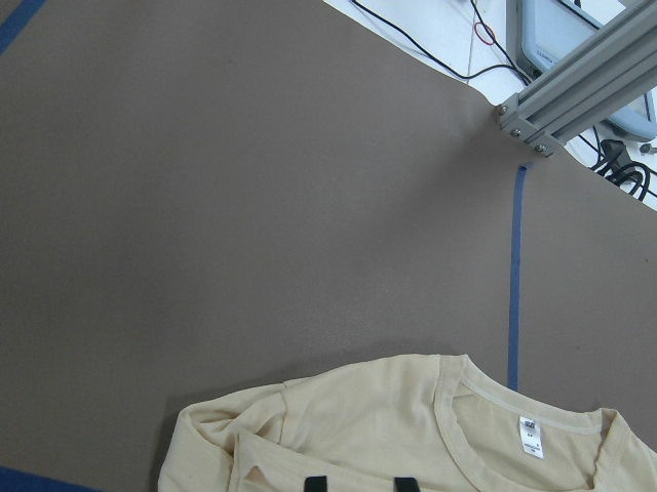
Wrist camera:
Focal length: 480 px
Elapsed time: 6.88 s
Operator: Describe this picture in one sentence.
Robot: A cream-coloured shirt lies partly folded on a grey-brown surface marked with strips of blue tape, with a metal bar and some cables at the top right.
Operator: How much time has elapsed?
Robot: The elapsed time is 6.88 s.
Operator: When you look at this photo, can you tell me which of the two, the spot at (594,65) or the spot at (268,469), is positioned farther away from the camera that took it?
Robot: The spot at (594,65)
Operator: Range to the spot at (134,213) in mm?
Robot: 275 millimetres
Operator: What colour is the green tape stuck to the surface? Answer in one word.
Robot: Blue
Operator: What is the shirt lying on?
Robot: The shirt is lying on a flat grey-brown surface.
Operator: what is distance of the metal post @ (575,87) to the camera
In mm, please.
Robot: 408 millimetres
